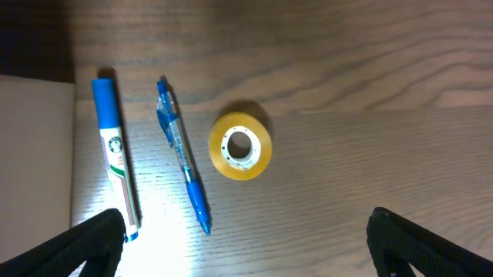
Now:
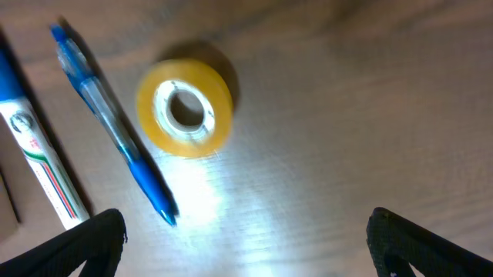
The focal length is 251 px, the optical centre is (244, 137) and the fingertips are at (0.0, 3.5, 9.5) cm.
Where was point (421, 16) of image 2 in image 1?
[382, 101]
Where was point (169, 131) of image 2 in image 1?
[227, 160]
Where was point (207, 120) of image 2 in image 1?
[253, 155]
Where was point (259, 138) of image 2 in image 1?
[283, 170]
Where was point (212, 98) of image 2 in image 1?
[261, 141]
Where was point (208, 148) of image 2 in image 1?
[250, 175]
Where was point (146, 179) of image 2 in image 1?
[198, 196]
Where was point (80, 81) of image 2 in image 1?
[168, 119]
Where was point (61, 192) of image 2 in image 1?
[128, 202]
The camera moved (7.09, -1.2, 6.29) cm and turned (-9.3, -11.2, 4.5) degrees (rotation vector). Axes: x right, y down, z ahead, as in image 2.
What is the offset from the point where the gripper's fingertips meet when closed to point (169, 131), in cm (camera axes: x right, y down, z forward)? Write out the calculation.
In image 1: (227, 160)
Lens distortion: small
With the camera's turn undone = (227, 160) rotated by (9.3, 11.2, -4.5) degrees = (277, 118)
Parallax in x = 277 - 169 = 108 px
Pixels from centre = 277 - 244 = 33 px
Depth = (focal length * move right - pixels from centre * move ahead) / parallax = (251 * 7.09 - 33 * 6.29) / 108 = (1779.59 - 207.57) / 108 = 1572.02 / 108 = 14.6 cm
Right of the camera = (x - centre x) * depth / focal length = (169 - 244) * 14.6 / 251 = -4.4 cm
Down from the camera = (y - centre y) * depth / focal length = (131 - 137) * 14.6 / 251 = -0.3 cm
From the fingertips = (right, down, depth) - fingertips = (-4.4, -0.3, 14.6) - (0.0, 3.5, 9.5) = (-4.4, -3.8, 5.1) cm
Between the fingers? no
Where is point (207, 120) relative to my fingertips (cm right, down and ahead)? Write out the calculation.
In image 1: (253, 155)
Lens distortion: small
With the camera's turn undone = (253, 155) rotated by (9.3, 11.2, -4.5) degrees = (303, 111)
Parallax in x = 303 - 207 = 96 px
Pixels from centre = 303 - 244 = 59 px
Depth = (focal length * move right - pixels from centre * move ahead) / parallax = (251 * 7.09 - 59 * 6.29) / 96 = (1779.59 - 371.11) / 96 = 1408.48 / 96 = 14.7 cm
Right of the camera = (x - centre x) * depth / focal length = (207 - 244) * 14.7 / 251 = -2.2 cm
Down from the camera = (y - centre y) * depth / focal length = (120 - 137) * 14.7 / 251 = -1.0 cm
From the fingertips = (right, down, depth) - fingertips = (-2.2, -1.0, 14.7) - (0.0, 3.5, 9.5) = (-2.2, -4.5, 5.2) cm
Between the fingers? no
